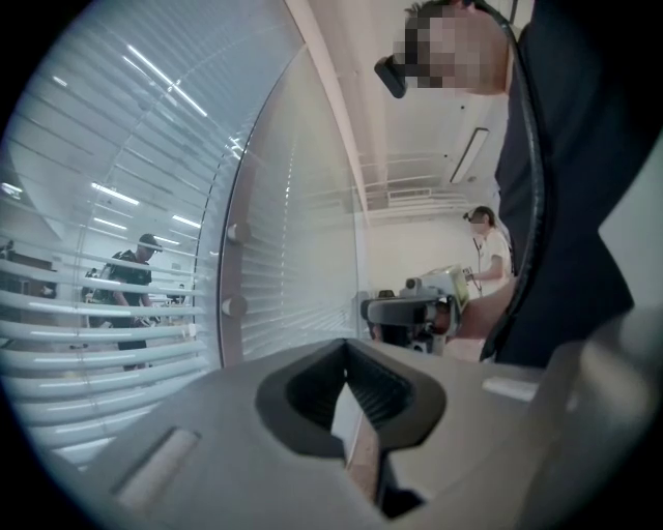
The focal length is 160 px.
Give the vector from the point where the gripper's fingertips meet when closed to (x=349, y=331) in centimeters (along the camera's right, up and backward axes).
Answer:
(7.3, -36.2, -78.2)

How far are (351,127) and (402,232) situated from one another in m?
2.294

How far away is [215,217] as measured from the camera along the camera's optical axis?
0.570ft

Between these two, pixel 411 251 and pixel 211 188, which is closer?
pixel 211 188

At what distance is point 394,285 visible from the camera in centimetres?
308.6

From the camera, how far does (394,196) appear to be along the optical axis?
274.9 cm

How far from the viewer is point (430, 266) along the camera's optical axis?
2958 mm

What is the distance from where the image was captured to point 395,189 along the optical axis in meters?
3.063

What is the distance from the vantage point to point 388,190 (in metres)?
3.102

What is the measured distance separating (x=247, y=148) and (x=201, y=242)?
0.585 ft

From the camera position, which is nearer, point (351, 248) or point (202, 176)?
point (202, 176)

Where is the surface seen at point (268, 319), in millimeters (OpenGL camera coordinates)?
(-122, -103, -261)

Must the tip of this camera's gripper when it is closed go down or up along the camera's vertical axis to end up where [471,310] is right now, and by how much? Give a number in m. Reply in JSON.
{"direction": "down", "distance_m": 0.030}

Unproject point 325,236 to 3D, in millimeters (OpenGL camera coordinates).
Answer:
(-41, 103, -605)

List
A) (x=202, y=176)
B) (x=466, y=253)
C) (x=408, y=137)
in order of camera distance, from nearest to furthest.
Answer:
1. (x=202, y=176)
2. (x=408, y=137)
3. (x=466, y=253)

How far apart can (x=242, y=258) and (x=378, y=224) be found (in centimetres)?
356.5

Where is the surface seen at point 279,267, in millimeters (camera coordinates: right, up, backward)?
(-117, -10, -311)

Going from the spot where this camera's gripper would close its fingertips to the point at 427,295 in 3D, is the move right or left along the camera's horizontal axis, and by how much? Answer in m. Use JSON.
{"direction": "right", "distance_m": 0.127}

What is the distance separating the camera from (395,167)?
2540mm

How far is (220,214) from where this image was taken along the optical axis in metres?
0.179

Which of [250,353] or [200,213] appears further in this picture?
[250,353]

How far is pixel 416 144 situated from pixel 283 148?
8.962 feet

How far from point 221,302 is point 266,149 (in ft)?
0.985

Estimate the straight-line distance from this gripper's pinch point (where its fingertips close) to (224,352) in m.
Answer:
0.164

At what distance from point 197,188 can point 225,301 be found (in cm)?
14.9

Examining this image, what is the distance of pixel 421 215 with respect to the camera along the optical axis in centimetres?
321.7

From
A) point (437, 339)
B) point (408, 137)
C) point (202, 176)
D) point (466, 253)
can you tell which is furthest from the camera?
point (466, 253)
